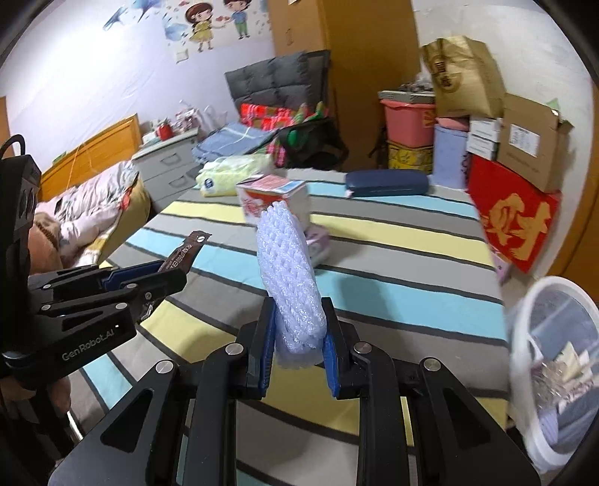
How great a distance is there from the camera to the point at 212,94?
47.50 inches

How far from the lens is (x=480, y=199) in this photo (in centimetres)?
65.2

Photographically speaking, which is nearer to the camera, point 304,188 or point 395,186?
point 304,188

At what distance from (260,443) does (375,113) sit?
115.1 centimetres

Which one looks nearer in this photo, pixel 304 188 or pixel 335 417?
pixel 335 417

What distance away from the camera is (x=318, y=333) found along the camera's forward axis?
0.289 ft

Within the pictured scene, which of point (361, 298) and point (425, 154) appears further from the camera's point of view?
point (425, 154)

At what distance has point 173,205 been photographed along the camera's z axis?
438mm

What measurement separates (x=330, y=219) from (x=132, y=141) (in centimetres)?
153.7

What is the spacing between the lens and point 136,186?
1009 mm

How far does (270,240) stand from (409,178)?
11.84 inches

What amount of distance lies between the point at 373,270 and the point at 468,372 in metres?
0.141

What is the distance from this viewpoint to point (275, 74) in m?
0.673

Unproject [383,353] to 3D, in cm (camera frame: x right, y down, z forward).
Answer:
(3.2, 3.7, 7.1)

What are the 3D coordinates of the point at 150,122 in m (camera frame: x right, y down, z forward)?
(-0.972, -0.850, 1.167)

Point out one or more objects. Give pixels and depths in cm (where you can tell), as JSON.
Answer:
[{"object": "sachet", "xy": [187, 252], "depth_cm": 16.8}, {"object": "white foam net sleeve", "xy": [288, 269]}, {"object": "white trash bin", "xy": [554, 370]}]

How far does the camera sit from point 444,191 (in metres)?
0.332

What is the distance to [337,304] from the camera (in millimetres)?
204
